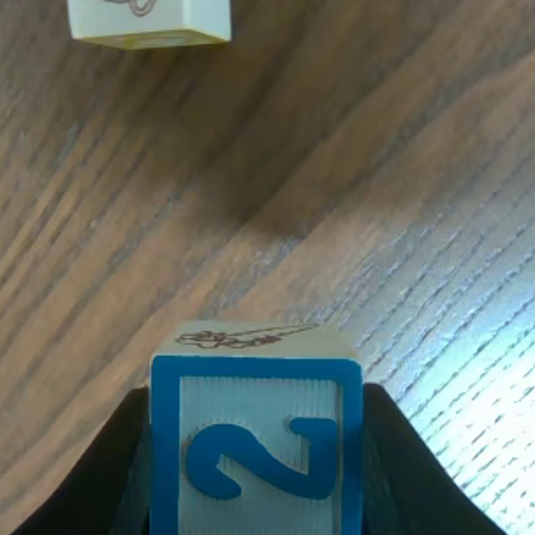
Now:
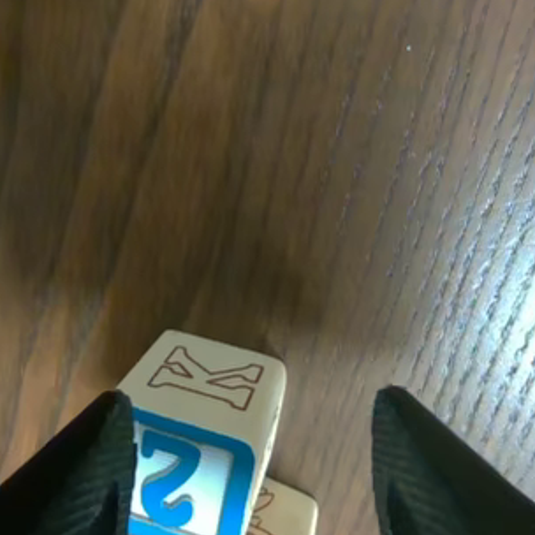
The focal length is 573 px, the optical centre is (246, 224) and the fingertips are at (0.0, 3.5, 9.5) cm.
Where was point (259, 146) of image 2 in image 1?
[436, 231]
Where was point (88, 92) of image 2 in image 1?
[318, 133]
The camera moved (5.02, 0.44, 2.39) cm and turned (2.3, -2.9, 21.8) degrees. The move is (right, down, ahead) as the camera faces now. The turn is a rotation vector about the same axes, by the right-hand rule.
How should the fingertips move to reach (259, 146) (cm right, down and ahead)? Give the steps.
Same point in image 1: (436, 231)
Lens distortion: small
Corrected for the turn = (436, 231) rotated by (-2.3, 2.9, -21.8) degrees = (461, 176)
Parallax in x = 461 − 259 = 202 px
Pixels from centre = 461 − 246 = 215 px
Depth = (focal length × move right − pixels from centre × move ahead) / parallax = (573 × 5.02 − 215 × 2.39) / 202 = (2876.46 − 513.85) / 202 = 2362.61 / 202 = 11.7 cm
Right of the camera = (x − centre x) × depth / focal length = (259 − 246) × 11.7 / 573 = 0.3 cm
Down from the camera = (y − centre y) × depth / focal length = (146 − 224) × 11.7 / 573 = -1.6 cm
From the fingertips = (right, down, depth) − fingertips = (0.3, -1.6, 11.7) − (0.0, 3.5, 9.5) = (0.3, -5.1, 2.2) cm
Between the fingers? no
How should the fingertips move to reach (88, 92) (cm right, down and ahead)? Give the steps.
Same point in image 1: (318, 133)
Lens distortion: small
Corrected for the turn = (318, 133) rotated by (-2.3, 2.9, -21.8) degrees = (312, 130)
Parallax in x = 312 − 88 = 224 px
Pixels from centre = 312 − 246 = 66 px
Depth = (focal length × move right − pixels from centre × move ahead) / parallax = (573 × 5.02 − 66 × 2.39) / 224 = (2876.46 − 157.74) / 224 = 2718.72 / 224 = 12.1 cm
Right of the camera = (x − centre x) × depth / focal length = (88 − 246) × 12.1 / 573 = -3.3 cm
Down from the camera = (y − centre y) × depth / focal length = (92 − 224) × 12.1 / 573 = -2.8 cm
From the fingertips = (right, down, depth) − fingertips = (-3.3, -2.8, 12.1) − (0.0, 3.5, 9.5) = (-3.3, -6.3, 2.6) cm
Between the fingers? no
